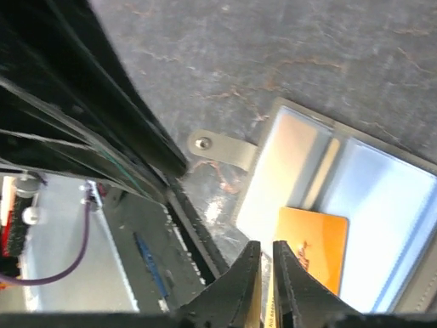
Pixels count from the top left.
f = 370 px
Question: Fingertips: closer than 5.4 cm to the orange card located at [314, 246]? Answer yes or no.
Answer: No

